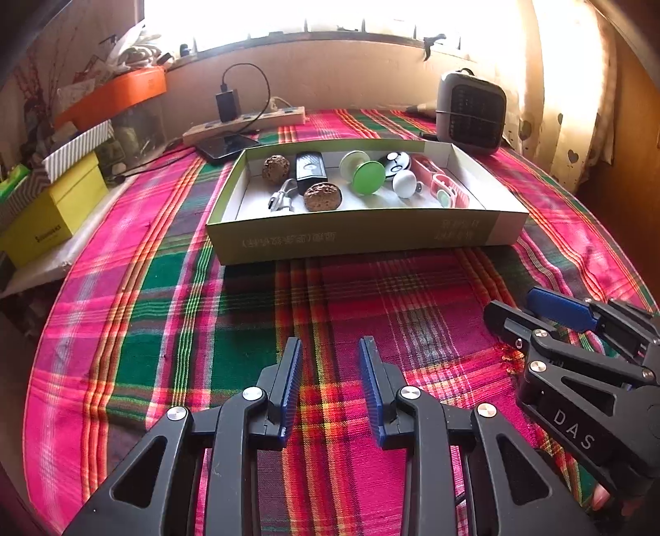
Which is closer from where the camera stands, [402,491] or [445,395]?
[402,491]

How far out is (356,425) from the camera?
0.334 feet

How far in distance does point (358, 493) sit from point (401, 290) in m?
0.12

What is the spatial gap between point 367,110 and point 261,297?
56.4 centimetres

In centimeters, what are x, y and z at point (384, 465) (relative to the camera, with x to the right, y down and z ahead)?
(2.4, 8.2, 8.9)

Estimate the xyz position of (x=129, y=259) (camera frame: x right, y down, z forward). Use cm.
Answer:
(-18.7, -2.0, 18.3)

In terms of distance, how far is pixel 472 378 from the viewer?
11.2 centimetres

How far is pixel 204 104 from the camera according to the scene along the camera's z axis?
1.515 ft

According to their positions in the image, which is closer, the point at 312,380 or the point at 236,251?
the point at 312,380

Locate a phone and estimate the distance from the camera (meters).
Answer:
(225, 146), 0.326 meters

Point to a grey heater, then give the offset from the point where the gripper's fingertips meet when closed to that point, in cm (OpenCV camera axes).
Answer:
(470, 111), offset (21.3, -28.9, 14.6)

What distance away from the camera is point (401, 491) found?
7.9 centimetres

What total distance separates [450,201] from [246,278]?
0.582 feet

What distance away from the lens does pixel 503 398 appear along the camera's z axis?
4.00 inches

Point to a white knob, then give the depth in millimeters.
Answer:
(404,184), 206 millimeters

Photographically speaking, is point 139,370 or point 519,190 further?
point 519,190

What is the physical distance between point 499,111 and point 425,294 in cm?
35.6

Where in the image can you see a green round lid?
(368, 177)

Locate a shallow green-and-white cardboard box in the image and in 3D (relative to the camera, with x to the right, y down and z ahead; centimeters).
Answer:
(363,235), at (2.1, -2.8, 15.8)

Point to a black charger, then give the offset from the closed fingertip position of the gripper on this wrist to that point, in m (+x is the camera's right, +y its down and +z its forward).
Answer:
[227,106], offset (-0.200, -0.377, 0.255)

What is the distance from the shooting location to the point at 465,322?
0.443ft

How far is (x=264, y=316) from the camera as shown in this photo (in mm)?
143

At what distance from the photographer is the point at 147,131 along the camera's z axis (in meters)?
0.40
